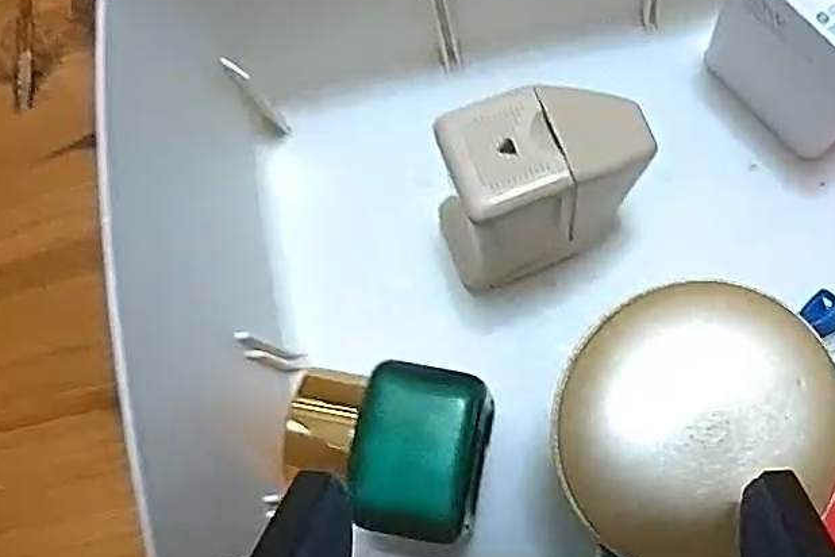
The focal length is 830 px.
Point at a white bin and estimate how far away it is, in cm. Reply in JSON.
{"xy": [131, 133], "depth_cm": 14.7}
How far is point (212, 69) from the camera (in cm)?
19.0
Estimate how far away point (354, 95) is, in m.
0.225
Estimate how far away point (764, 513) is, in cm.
10.6
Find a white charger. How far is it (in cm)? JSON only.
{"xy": [820, 31], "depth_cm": 17.4}
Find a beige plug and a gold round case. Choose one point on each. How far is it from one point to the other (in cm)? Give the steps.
Beige plug: pixel (537, 187), depth ≈ 16.1 cm
Gold round case: pixel (699, 423), depth ≈ 13.4 cm
Difference in the image plane ≈ 5.0 cm
Depth difference = 16.1 − 13.4 = 2.7 cm
Total distance = √(difference in the image plane² + depth difference²) = √(5.0² + 2.7²) = 5.7 cm
